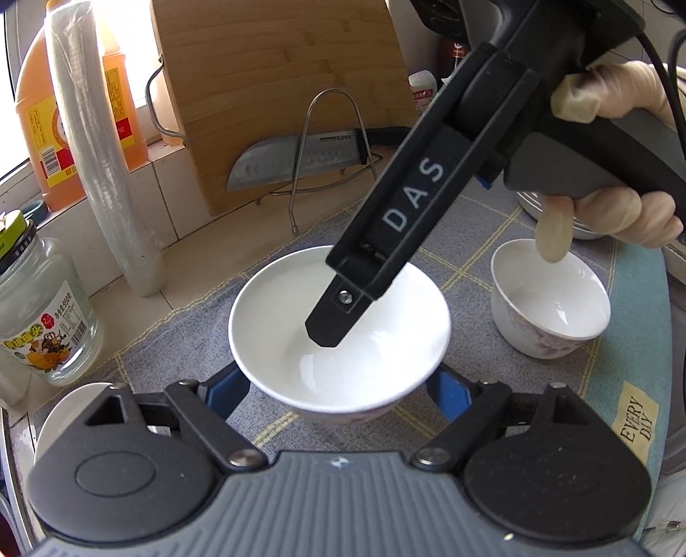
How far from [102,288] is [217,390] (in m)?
0.305

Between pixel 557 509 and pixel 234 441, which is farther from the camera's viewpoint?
pixel 234 441

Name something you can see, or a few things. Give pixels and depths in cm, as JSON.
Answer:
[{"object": "grey checked mat", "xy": [467, 240], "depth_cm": 33.4}, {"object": "smaller flowered bowl", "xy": [549, 296], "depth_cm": 25.1}, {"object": "white bowl", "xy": [296, 330], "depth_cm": 17.9}]

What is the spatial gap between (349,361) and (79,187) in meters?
0.319

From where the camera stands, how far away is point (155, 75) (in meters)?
0.208

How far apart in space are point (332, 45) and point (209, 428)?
1.367 feet

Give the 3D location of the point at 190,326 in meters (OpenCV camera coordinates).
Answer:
(-0.127, 0.033, 0.251)

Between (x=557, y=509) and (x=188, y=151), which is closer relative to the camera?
(x=557, y=509)

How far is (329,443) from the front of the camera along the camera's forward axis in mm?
185

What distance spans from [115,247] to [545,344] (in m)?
0.370

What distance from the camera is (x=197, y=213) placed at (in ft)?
1.192

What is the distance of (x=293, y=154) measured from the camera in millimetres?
317

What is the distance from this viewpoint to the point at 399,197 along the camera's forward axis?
7.4cm

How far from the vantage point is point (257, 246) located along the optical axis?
33.8 cm

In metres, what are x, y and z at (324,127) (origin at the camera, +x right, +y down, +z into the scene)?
(-0.018, -0.183, 0.332)

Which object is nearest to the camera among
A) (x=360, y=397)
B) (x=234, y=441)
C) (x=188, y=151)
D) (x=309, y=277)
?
(x=234, y=441)

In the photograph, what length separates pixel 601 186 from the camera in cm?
9.2

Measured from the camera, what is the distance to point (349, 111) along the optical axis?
35.1 cm
